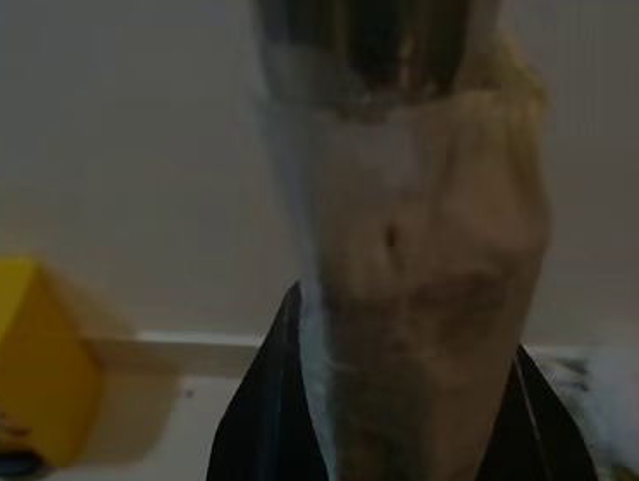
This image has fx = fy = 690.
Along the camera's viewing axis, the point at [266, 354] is 79mm out.
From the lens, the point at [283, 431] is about 69mm away.
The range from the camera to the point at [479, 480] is 67mm.
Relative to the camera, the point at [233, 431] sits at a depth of 71mm.
